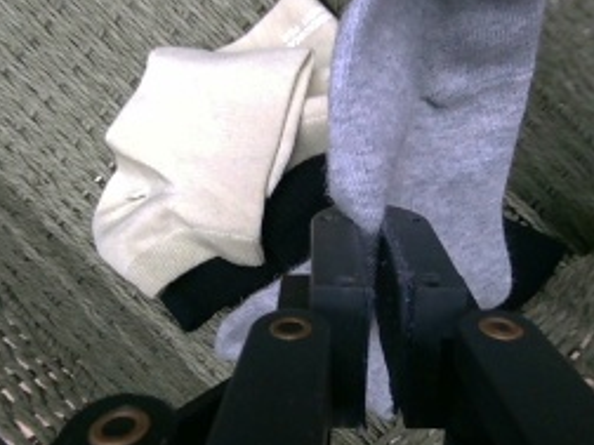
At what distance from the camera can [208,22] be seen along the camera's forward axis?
24.2 centimetres

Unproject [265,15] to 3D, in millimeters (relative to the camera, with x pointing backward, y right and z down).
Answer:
(-239, -15, -97)

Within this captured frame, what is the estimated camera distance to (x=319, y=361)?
6.6 cm

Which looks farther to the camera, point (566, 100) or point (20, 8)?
point (20, 8)

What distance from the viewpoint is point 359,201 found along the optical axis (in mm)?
98

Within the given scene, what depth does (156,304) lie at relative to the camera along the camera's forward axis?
251 mm

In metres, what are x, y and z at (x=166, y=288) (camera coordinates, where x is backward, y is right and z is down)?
(-0.223, -0.056, 0.028)

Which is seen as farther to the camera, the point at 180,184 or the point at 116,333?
the point at 116,333

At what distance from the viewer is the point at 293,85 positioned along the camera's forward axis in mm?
198

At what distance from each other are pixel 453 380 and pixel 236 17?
211 mm

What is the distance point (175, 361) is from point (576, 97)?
0.217m

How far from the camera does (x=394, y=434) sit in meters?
0.234

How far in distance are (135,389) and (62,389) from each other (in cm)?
3.3

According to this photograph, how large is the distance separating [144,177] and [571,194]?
0.635 ft

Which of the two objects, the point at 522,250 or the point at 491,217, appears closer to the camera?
the point at 491,217

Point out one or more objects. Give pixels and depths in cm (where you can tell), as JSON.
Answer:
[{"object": "cream sock", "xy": [210, 156], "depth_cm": 21.0}, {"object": "grey sock", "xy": [434, 85]}]

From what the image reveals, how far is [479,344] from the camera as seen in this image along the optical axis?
0.068m

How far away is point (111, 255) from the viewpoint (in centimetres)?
22.2
